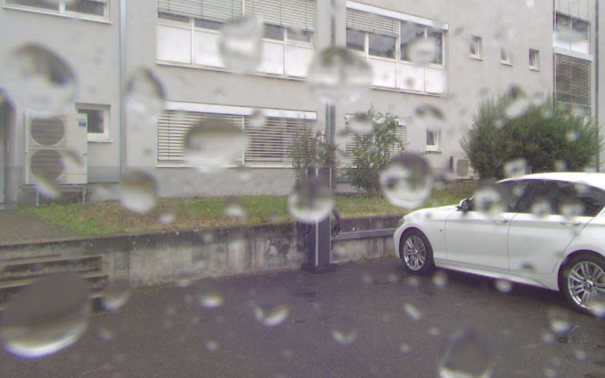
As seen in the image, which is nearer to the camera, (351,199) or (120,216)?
(120,216)

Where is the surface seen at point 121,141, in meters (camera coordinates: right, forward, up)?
(-3.78, 12.52, 0.97)

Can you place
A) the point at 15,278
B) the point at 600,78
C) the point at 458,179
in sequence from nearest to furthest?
the point at 15,278 < the point at 458,179 < the point at 600,78

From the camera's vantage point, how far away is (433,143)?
18182 millimetres

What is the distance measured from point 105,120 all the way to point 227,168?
9.43 feet

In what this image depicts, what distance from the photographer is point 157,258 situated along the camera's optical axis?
24.1 ft

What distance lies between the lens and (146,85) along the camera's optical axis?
12761 mm

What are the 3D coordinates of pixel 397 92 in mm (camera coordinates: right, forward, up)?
(2825, 16741, 2777)

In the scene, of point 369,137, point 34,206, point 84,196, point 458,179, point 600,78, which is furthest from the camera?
point 600,78

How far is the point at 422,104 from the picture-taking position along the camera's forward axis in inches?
685

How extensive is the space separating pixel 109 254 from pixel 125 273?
30cm

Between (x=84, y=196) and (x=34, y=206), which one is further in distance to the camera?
(x=84, y=196)

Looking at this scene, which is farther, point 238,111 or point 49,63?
point 238,111

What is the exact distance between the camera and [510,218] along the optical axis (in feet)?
21.5

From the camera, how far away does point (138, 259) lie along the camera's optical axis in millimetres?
7241

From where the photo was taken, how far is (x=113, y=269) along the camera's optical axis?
7083 mm

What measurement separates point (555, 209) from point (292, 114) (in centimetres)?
951

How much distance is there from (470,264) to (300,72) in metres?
9.22

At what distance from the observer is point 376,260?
9198mm

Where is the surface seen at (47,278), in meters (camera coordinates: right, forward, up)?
(-2.68, 6.41, -0.91)

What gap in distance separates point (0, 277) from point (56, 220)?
262cm

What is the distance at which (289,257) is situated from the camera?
8468mm

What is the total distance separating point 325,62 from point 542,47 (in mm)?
10263
